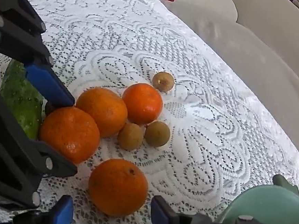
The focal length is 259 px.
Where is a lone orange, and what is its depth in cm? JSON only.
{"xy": [118, 187], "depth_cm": 18.0}
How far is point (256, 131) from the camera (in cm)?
38.3
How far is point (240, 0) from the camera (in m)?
1.058
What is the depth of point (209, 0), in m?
0.908
